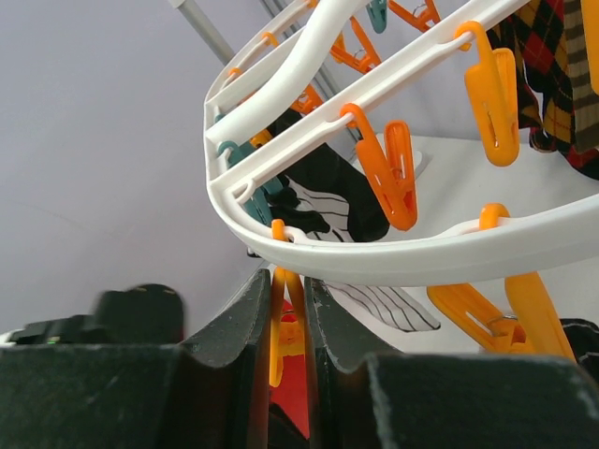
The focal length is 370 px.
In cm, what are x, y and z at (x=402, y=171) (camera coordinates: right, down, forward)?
(4.9, -3.0, 18.4)

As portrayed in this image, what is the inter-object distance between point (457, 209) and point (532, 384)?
59.2 cm

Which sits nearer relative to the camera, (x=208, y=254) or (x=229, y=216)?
(x=229, y=216)

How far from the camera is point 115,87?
0.62 metres

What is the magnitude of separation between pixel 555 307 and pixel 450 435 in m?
0.48

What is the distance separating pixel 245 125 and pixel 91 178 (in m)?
0.54

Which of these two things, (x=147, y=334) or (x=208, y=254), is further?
(x=208, y=254)

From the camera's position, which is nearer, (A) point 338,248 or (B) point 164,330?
(A) point 338,248

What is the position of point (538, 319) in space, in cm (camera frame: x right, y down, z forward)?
(7.7, 2.9, 12.1)

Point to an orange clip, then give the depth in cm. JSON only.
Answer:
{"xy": [287, 336], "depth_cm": 14.0}

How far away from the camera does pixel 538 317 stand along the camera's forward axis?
12.1cm

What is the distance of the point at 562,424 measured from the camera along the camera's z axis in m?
0.03

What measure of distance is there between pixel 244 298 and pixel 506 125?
14.7 centimetres

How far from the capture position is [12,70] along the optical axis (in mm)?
547

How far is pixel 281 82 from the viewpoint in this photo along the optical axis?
8.68 inches

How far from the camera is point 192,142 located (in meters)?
0.72

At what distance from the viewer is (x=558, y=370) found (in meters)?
0.03

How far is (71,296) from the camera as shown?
0.67 m
